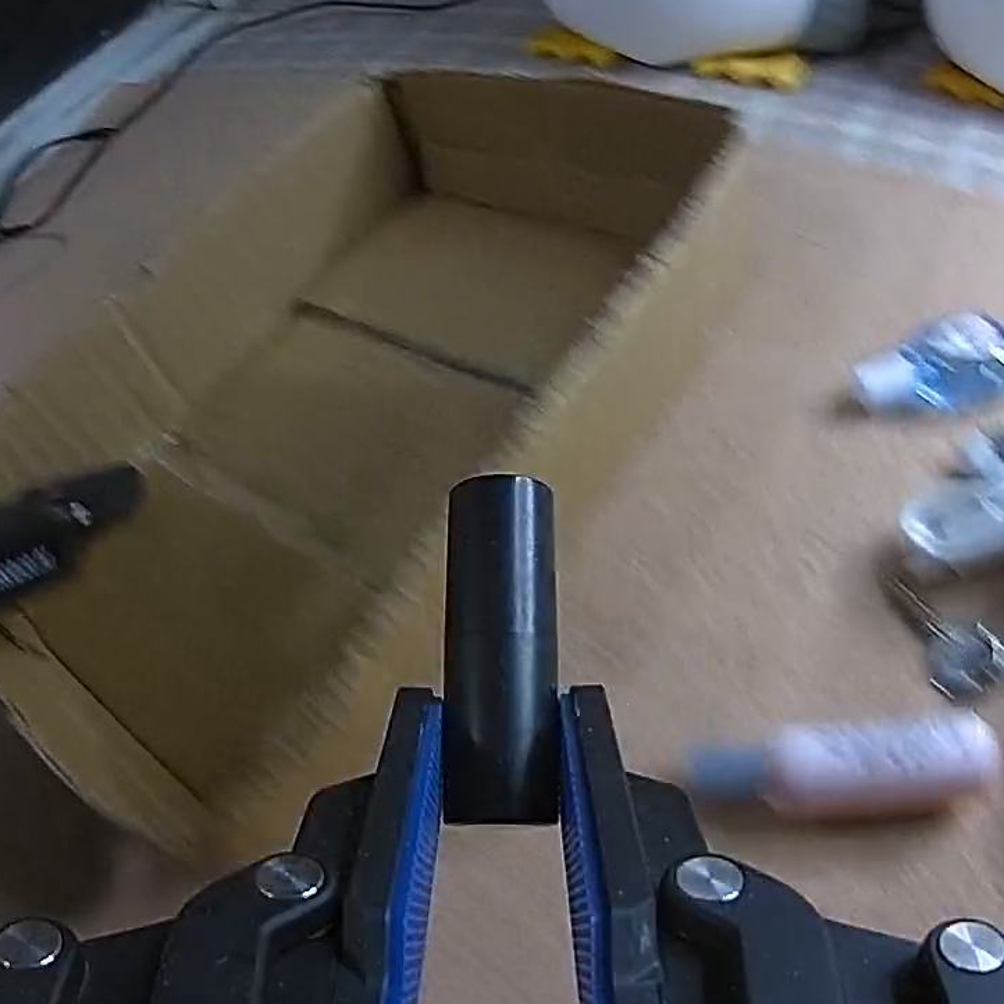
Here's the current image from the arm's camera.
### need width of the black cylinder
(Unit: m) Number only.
0.016

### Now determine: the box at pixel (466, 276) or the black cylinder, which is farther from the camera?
box

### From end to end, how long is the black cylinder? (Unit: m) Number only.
0.051

